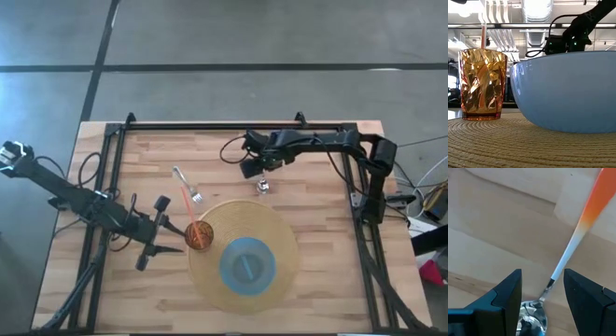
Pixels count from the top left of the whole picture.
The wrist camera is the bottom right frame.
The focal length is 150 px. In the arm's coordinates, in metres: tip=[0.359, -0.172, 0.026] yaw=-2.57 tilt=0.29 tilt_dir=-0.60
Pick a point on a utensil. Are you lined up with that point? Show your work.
Utensil: pixel (566, 255)
Spot straight below the gripper: (546, 267)
Error right in the image ≈ 0.018 m
Error up in the image ≈ 0.011 m
Image right, in the arm's axes = (cos(yaw), sin(yaw)) = (cos(-2.57), sin(-2.57)) = (-0.841, -0.541)
Image up, in the arm's axes = (-sin(yaw), cos(yaw)) = (0.541, -0.841)
Move = error right × image right + error up × image up = 0.018 × (-0.841, -0.541) + 0.011 × (0.541, -0.841) = (-0.009, -0.019) m
Goal = tip + move = (0.359, -0.172) + (-0.009, -0.019) = (0.350, -0.191) m
Length of the move = √((-0.009)² + (-0.019)²) = 0.021 m
Lined up (within 0.02 m)? 0.021 ≥ 0.02, so no
